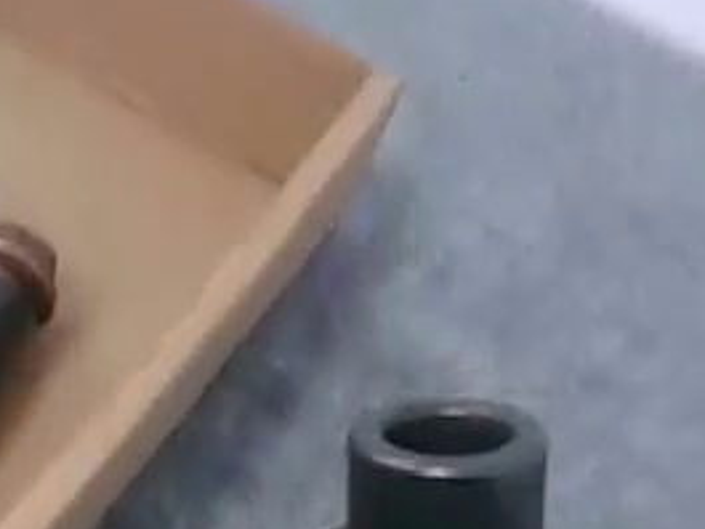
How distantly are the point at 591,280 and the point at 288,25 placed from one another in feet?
0.297

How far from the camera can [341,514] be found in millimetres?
209

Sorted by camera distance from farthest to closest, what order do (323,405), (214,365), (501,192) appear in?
(501,192)
(323,405)
(214,365)

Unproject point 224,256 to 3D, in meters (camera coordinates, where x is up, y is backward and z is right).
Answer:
(0.001, -0.242, -0.025)

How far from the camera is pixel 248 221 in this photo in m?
0.250

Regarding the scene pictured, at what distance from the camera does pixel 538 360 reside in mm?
250

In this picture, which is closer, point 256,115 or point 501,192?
point 256,115

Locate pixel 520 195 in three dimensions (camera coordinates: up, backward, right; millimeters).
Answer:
(17, -287, 40)

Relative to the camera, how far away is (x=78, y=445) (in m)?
0.160

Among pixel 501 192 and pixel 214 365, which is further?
pixel 501 192

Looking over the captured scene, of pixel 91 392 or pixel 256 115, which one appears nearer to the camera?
pixel 91 392

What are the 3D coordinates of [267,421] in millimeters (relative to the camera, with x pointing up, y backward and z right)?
(-28, -218, -15)

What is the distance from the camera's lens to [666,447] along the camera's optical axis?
24.4 cm

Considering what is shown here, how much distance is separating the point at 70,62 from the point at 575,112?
0.130 m

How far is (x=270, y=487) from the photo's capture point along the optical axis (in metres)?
0.209

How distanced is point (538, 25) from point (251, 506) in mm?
189

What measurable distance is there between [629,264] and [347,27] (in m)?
0.094

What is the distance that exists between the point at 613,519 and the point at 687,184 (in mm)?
119

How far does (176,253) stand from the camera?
0.781 feet

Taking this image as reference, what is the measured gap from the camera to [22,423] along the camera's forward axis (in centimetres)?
20.2

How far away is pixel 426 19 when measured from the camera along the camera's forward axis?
327 mm

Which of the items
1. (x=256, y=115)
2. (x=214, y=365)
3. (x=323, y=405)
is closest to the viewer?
(x=214, y=365)

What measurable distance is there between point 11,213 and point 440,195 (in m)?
0.094
